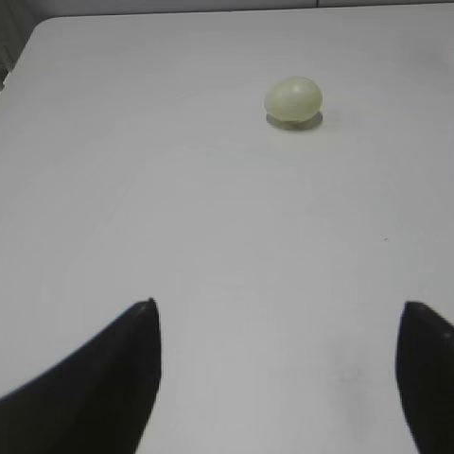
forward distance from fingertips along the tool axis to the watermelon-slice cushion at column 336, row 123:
No watermelon-slice cushion in view
